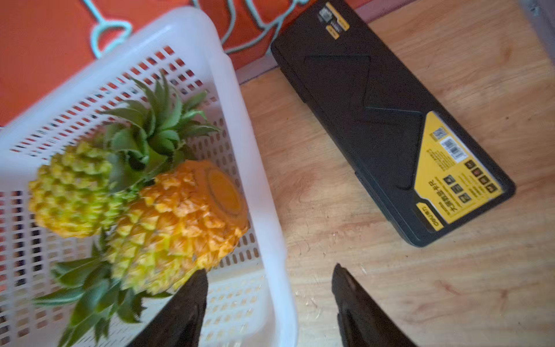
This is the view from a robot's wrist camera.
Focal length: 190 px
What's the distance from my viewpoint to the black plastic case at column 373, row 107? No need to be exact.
0.19 meters
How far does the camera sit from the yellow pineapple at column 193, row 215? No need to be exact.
0.15 meters
